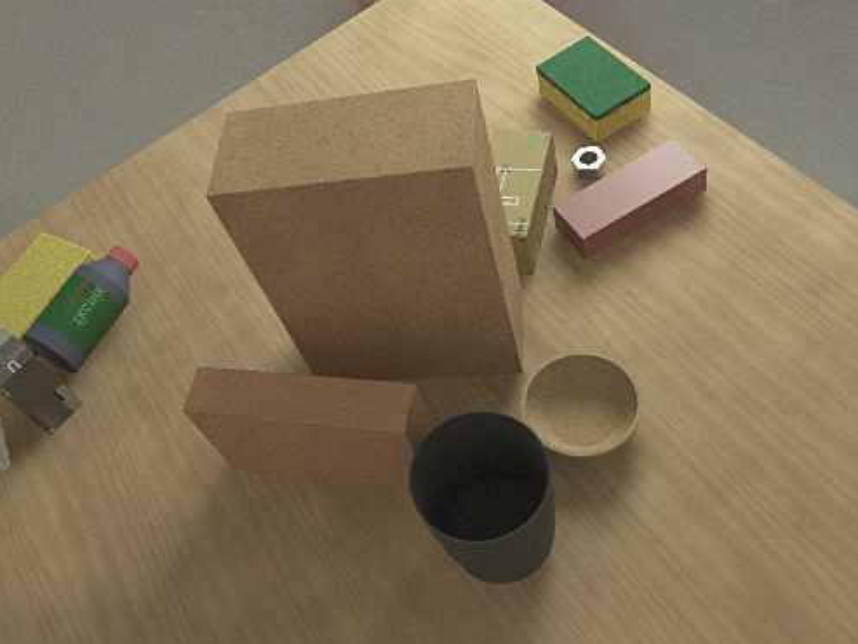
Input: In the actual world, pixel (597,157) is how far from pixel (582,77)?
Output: Roughly 84 millimetres
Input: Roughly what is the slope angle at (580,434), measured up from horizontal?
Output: Roughly 0 degrees
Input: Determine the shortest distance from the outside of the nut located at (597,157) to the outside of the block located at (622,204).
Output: Roughly 24 millimetres
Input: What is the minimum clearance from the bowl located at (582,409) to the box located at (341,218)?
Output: Roughly 17 millimetres
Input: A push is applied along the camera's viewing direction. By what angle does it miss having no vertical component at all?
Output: Roughly 54 degrees
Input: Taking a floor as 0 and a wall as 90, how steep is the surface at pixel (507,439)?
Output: Roughly 87 degrees
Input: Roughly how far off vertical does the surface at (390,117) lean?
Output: Roughly 90 degrees
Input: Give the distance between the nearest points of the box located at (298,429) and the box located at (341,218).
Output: Roughly 47 millimetres
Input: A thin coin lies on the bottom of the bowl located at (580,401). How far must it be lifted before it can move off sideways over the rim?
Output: Roughly 24 millimetres
